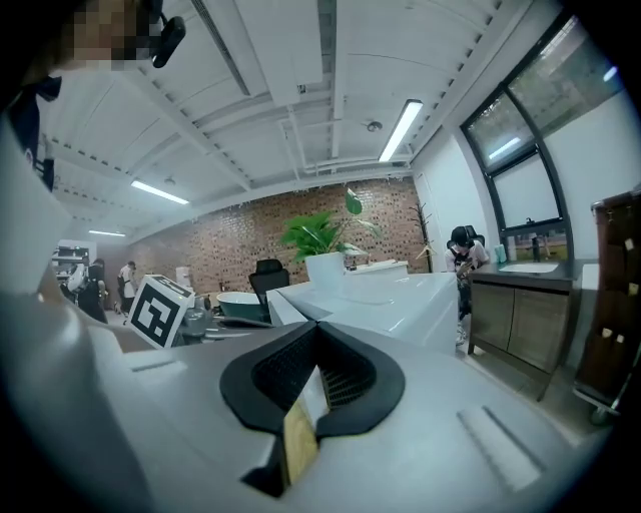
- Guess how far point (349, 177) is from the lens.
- From the lens, point (349, 177) is about 2.74 metres away.
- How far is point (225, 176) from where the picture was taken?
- Point (225, 176) appears at a camera distance of 2.52 metres.
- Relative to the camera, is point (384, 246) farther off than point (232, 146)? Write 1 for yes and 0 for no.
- 1
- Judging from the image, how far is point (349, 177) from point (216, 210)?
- The vector from point (349, 177) to point (216, 210) has a length of 2.95 metres.
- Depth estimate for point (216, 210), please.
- From the look of it, point (216, 210) is 2.96 metres from the camera.
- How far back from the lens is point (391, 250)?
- From the look of it, point (391, 250) is 2.71 metres from the camera.
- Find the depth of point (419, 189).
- The camera is separated from point (419, 189) by 2.64 metres.
